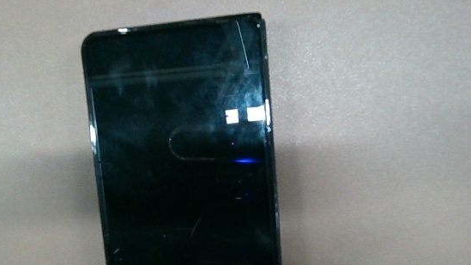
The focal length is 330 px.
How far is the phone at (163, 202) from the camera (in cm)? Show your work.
Real size ≈ 6.6 cm
Edge pixels: (100, 207), (275, 194)
Size in the image = √((275 - 100)² + (207 - 194)²) = 175 px
Distance from the camera = focal length · real size / size in the image = 330 · 6.6 / 175 = 12.4 cm
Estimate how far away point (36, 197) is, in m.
0.14
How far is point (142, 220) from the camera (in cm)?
12.4
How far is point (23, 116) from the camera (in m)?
0.14
